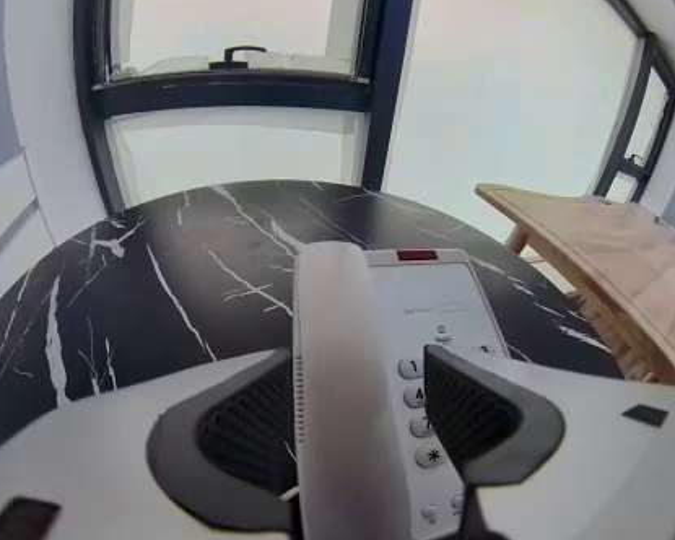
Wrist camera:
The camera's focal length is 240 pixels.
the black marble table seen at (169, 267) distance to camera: 11.0 inches
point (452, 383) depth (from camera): 3.0 inches
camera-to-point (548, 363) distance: 8.0 inches
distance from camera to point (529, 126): 30.3 inches
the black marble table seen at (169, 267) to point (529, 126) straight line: 51.4 inches
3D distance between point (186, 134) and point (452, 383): 35.6 inches
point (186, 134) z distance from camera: 25.6 inches
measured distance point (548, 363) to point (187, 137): 38.8 inches
